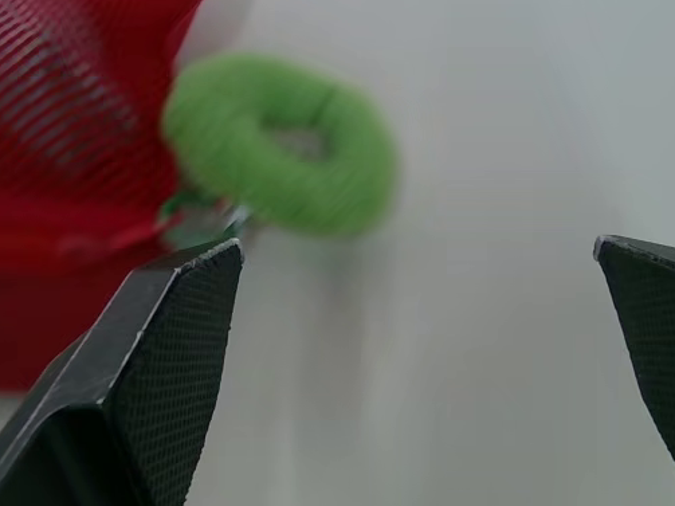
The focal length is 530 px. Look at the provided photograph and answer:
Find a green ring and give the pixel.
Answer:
(283, 160)

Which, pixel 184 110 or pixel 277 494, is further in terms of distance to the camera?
pixel 184 110

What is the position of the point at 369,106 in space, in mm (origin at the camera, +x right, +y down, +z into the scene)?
(11, -53, 185)

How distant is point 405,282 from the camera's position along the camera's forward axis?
0.159m

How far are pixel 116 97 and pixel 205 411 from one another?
0.130 m

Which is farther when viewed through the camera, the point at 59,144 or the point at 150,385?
the point at 59,144

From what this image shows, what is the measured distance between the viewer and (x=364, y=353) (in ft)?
0.486

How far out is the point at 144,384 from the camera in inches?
2.50

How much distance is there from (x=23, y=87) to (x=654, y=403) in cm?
18.6

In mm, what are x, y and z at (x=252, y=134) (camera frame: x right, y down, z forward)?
(-28, -39, 171)

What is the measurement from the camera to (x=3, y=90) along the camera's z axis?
16.4 centimetres

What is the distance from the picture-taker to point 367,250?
0.162m

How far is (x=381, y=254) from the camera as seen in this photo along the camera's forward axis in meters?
0.162

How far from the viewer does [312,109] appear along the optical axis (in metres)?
0.181

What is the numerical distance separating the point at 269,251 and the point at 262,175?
0.083 ft

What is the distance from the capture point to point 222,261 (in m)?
0.091

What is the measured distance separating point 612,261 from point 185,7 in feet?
0.568
